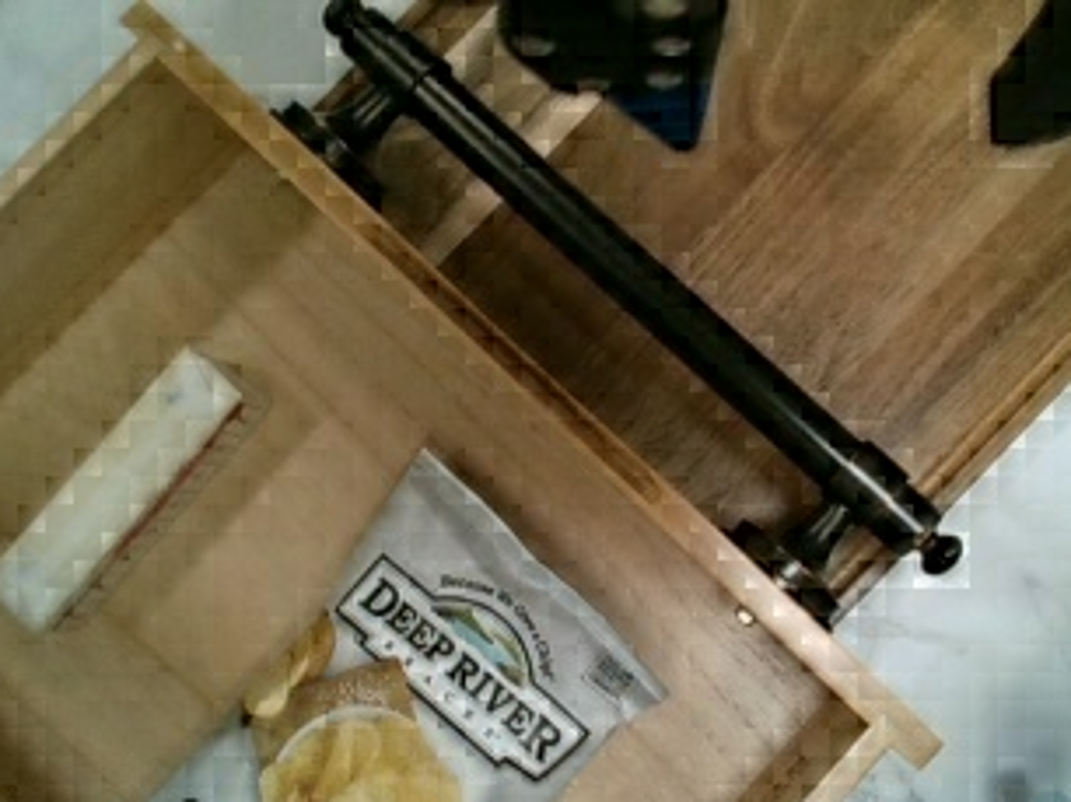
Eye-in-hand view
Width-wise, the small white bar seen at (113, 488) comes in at 3.0 centimeters.
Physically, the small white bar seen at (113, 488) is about 11.2 centimeters in length.
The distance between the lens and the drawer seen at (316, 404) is 43.7 centimeters.
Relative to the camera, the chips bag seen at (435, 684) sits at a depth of 38.6 centimeters.
